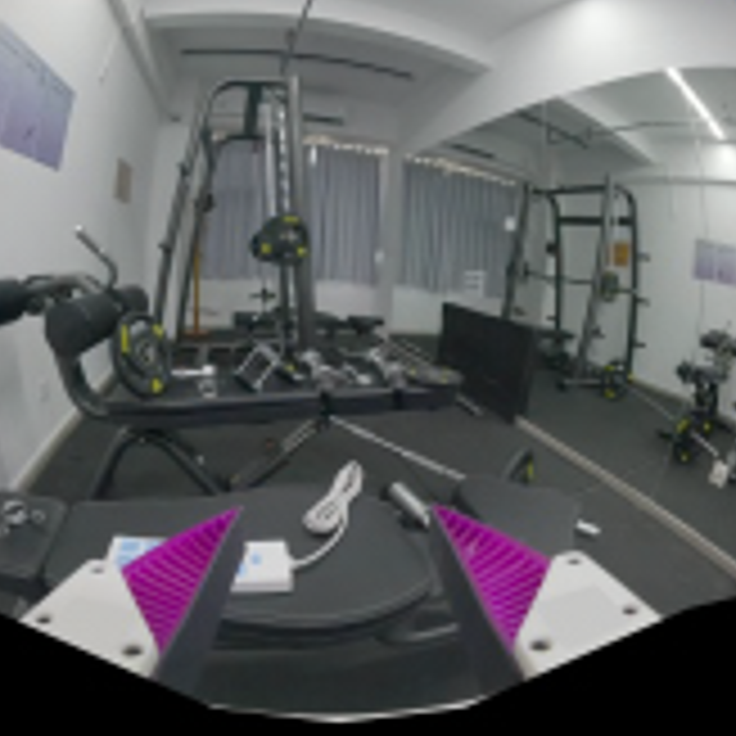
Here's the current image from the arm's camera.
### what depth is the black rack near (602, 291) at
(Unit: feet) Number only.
11

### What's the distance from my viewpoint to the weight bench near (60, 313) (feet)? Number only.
2

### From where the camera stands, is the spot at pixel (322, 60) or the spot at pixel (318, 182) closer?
spot at pixel (322, 60)

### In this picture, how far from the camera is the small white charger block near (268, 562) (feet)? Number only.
2

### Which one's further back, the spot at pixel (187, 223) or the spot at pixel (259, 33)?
spot at pixel (187, 223)

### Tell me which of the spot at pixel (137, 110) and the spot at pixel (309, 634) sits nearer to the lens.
spot at pixel (309, 634)

